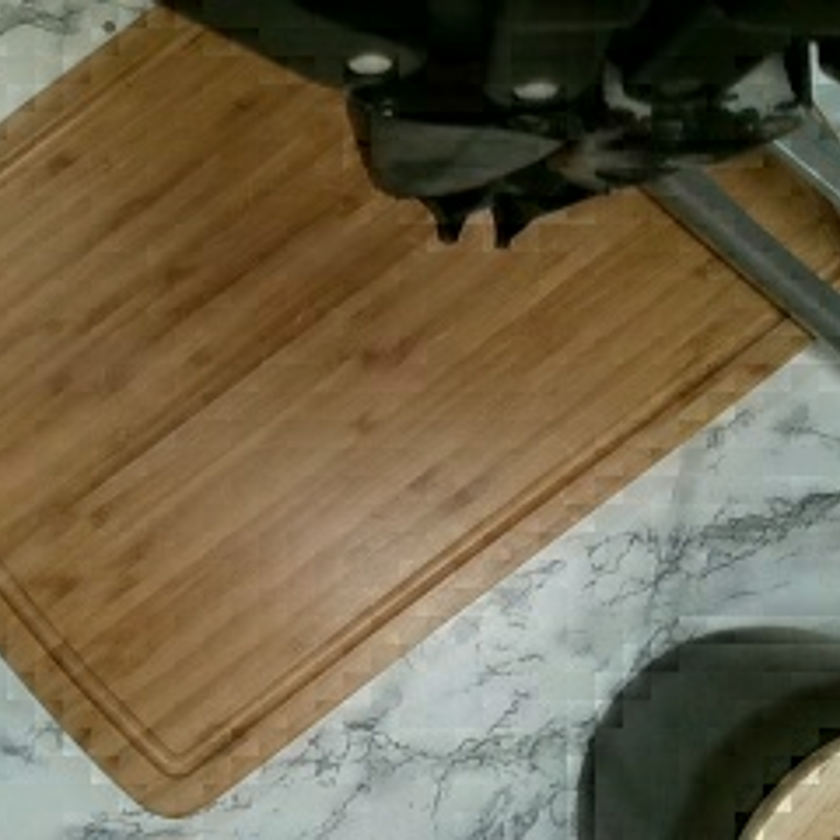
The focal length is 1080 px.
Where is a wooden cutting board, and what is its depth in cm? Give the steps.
Location: (320, 435)
Edges: (75, 70), (475, 593)
Apparent size = sqrt((475 - 75)^2 + (593 - 70)^2) = 658 px
Actual size ≈ 29.5 cm
Depth = focal length * actual size / apparent size = 1080 * 29.5 / 658 = 48.4 cm
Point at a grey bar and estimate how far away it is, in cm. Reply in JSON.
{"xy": [827, 316], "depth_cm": 44.0}
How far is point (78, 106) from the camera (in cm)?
49.1
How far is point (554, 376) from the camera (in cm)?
46.2
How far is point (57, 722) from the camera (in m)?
0.464
